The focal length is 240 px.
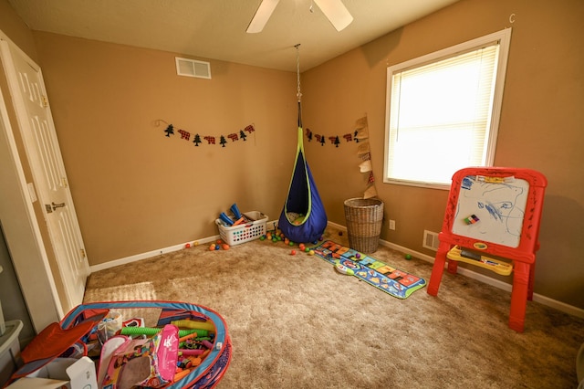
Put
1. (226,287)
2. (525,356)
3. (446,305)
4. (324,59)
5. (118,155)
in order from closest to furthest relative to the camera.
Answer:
(525,356)
(446,305)
(226,287)
(118,155)
(324,59)

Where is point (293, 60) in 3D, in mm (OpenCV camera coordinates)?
(18, -1761, 3158)

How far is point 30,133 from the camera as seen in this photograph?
1604 millimetres

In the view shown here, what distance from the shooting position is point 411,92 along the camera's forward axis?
242 centimetres

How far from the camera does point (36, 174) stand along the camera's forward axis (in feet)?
5.05

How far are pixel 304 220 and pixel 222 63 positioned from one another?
222 centimetres

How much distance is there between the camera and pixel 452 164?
221 centimetres

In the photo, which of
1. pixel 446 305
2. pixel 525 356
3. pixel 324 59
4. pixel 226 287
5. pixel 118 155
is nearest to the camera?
pixel 525 356

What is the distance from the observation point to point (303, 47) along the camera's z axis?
2729mm

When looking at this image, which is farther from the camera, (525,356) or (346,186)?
(346,186)

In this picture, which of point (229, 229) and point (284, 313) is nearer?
point (284, 313)

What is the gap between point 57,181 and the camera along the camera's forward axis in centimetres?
207

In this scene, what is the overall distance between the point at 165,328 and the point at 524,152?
9.05ft

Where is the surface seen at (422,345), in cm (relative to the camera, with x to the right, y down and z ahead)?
(81, 93, 148)

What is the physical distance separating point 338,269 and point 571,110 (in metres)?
2.05

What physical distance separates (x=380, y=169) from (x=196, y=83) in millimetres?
2424

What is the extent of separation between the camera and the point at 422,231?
2.51 m

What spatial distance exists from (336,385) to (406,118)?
2.39 m

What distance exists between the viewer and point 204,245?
313 cm

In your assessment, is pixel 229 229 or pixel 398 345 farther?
pixel 229 229

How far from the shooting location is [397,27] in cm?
238

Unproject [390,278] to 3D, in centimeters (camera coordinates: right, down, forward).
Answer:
(90, 77, 221)

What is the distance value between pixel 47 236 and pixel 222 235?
1.79 m
